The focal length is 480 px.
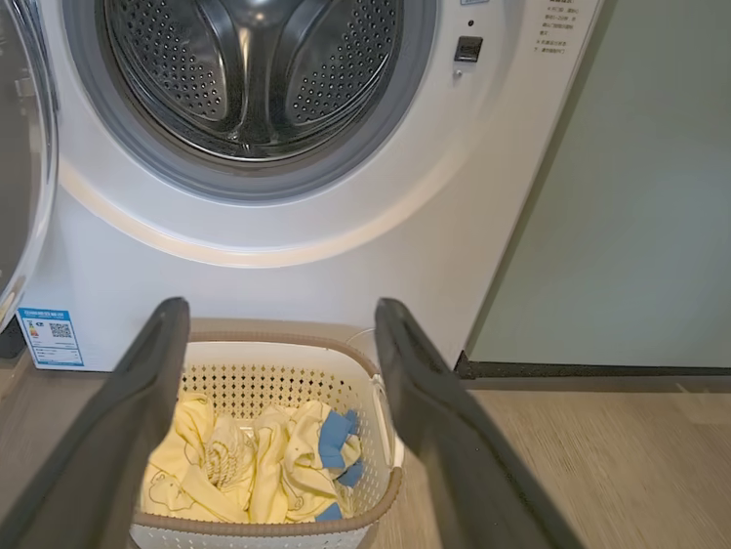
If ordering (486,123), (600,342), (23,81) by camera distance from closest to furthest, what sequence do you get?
1. (23,81)
2. (486,123)
3. (600,342)

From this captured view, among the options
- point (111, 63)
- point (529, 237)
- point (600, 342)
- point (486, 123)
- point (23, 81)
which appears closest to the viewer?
point (23, 81)

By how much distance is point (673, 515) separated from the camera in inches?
26.28

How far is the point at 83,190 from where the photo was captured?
1.532 ft

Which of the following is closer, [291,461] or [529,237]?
[291,461]

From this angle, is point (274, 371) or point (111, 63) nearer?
point (111, 63)

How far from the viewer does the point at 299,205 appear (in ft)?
1.732

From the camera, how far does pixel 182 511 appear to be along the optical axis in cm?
49.1

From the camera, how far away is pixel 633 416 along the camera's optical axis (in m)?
0.796

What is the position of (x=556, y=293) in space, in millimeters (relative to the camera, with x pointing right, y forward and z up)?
(232, 639, -23)

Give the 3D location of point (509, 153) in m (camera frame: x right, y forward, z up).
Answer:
(0.142, 0.501, 0.120)

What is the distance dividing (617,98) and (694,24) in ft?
0.271

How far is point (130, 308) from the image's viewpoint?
570 millimetres

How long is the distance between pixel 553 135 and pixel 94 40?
445 mm

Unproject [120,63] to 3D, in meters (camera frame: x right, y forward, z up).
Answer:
(-0.233, 0.417, 0.203)

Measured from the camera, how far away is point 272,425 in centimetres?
54.2

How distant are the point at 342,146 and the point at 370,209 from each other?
82 millimetres

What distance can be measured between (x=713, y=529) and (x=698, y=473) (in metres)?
0.085

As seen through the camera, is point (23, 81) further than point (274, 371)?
No

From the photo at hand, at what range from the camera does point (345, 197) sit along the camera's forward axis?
0.528m

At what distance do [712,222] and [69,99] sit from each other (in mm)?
708

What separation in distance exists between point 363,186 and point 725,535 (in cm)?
62.1

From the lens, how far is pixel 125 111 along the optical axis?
43.0cm
